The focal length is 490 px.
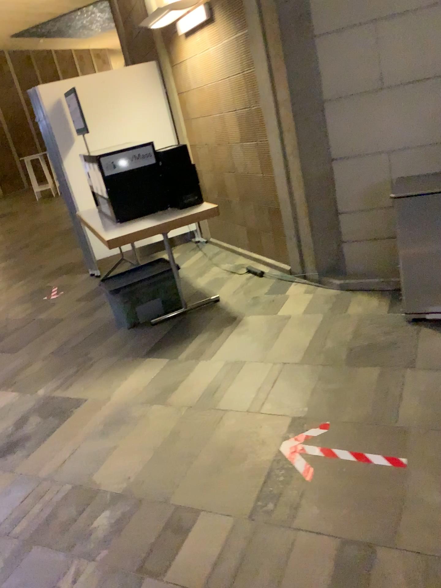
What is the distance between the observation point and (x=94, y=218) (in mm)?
4121

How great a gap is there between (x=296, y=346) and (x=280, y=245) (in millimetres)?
1289

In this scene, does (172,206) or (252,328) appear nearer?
(252,328)

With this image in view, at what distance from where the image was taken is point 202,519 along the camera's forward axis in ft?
6.02

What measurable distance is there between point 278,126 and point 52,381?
2294mm

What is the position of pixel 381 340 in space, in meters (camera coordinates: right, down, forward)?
(0.91, 0.30, 2.74)

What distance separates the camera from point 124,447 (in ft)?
7.68

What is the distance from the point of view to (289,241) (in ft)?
12.1

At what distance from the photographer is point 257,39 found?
3.21 m

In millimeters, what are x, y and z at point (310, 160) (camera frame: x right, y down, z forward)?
(638, -893, 3422)

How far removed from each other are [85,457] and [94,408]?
43cm

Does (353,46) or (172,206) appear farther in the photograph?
(172,206)

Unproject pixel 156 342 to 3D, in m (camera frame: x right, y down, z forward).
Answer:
(-0.44, 0.38, 3.38)

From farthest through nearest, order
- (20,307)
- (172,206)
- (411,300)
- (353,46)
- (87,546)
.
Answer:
(20,307), (172,206), (353,46), (411,300), (87,546)

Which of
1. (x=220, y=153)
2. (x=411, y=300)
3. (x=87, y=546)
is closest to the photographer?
(x=87, y=546)

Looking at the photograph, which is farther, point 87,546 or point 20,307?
point 20,307

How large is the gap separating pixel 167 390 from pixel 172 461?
2.04 ft

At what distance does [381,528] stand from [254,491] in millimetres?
488

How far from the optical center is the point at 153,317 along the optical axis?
3729 millimetres

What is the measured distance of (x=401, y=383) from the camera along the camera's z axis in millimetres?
2328

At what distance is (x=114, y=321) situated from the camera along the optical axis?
3758 millimetres

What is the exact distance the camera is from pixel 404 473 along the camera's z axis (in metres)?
1.82

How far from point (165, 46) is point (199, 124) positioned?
91 cm
